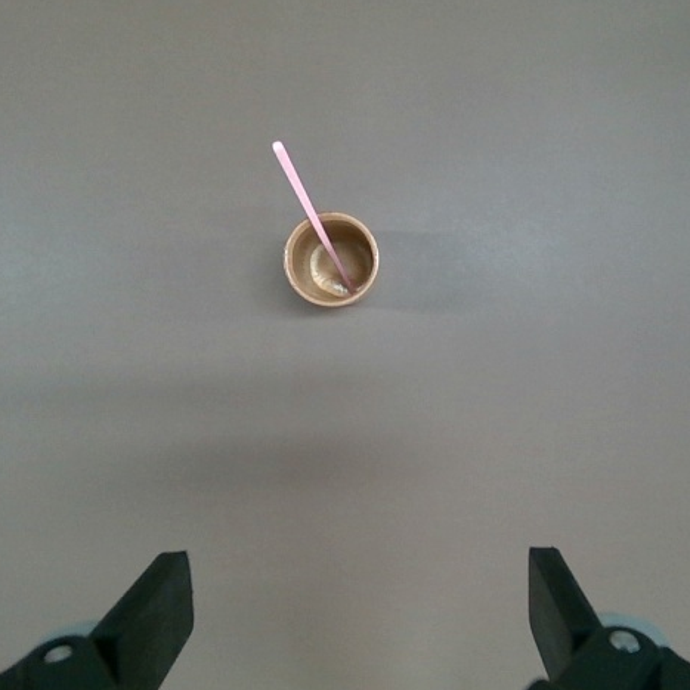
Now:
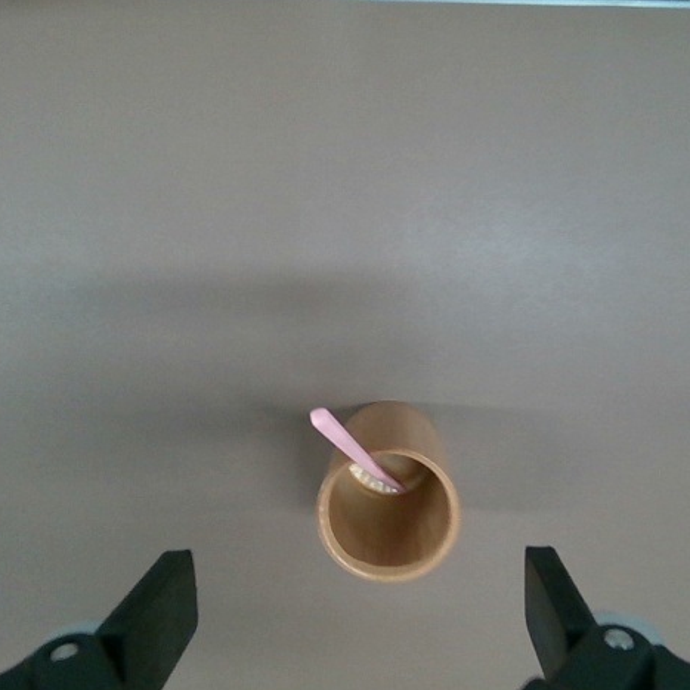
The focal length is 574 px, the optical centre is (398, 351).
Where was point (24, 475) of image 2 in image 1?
[76, 295]
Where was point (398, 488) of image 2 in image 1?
[347, 290]
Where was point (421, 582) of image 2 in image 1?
[372, 368]
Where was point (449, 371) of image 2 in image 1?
[385, 205]
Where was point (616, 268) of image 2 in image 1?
[502, 125]
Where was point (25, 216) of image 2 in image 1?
[77, 102]
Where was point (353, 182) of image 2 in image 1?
[311, 69]
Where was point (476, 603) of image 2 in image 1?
[414, 383]
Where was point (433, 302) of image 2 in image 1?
[371, 154]
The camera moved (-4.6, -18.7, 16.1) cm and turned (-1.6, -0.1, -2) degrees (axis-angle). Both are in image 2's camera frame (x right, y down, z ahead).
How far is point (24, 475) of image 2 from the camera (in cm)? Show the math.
Match in image 1: (76, 295)
Lens distortion: small
Corrected for the turn = (76, 295) rotated by (1.6, 0.1, 2) degrees = (79, 268)
Parallax in y = 268 − 475 = -207 px
Pixels from centre = 268 − 351 = -83 px
Depth = (focal length × move down − pixels from centre × move ahead) / parallax = (574 × (-18.7) − (-83) × 16.1) / (-207) = (-10733.8 − (-1336.3)) / (-207) = -9397.5 / (-207) = 45.4 cm
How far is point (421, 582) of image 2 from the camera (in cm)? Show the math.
Match in image 1: (372, 368)
Lens distortion: small
Corrected for the turn = (372, 368) rotated by (1.6, 0.1, 2) degrees = (373, 351)
Parallax in y = 351 − 582 = -231 px
Pixels from centre = 351 − 351 = 0 px
Depth = (focal length × move down − pixels from centre × move ahead) / parallax = (574 × (-18.7) − 0 × 16.1) / (-231) = (-10733.8 − 0) / (-231) = -10733.8 / (-231) = 46.5 cm
